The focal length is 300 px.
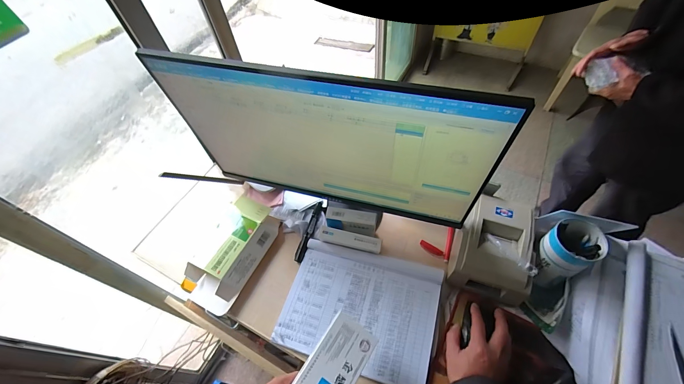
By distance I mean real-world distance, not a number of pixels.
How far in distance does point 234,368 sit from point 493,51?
8.444ft

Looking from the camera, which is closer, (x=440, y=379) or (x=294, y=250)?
(x=440, y=379)

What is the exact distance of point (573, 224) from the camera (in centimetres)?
54.4

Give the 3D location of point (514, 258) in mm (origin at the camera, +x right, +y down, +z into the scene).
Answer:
(300, 115, 522)

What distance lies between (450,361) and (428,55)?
231.0 cm

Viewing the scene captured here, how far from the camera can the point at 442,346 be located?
1.775 feet

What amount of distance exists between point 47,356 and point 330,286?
0.62 m

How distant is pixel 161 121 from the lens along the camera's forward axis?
89.44 inches

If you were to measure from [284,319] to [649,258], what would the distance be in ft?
2.17

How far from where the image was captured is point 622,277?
1.680ft

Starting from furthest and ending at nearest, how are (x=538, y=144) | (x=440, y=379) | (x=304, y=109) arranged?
(x=538, y=144)
(x=440, y=379)
(x=304, y=109)

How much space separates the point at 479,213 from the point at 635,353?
0.29m

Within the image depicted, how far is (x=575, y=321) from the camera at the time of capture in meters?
0.52

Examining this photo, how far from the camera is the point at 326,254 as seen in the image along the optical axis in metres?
0.65

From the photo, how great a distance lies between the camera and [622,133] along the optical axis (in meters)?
0.88

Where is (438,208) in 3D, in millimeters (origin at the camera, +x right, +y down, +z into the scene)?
(181, 30, 560)

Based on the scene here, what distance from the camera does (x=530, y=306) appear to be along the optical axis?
0.58 m

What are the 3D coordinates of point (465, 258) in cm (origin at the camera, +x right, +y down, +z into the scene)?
(22.3, 12.1, 54.3)

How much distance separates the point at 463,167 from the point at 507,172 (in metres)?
1.62

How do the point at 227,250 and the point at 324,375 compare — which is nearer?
the point at 324,375

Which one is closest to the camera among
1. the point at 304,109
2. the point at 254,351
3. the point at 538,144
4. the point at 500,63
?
the point at 304,109

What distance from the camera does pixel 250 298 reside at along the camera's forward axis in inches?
24.28

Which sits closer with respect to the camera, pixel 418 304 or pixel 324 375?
pixel 324 375
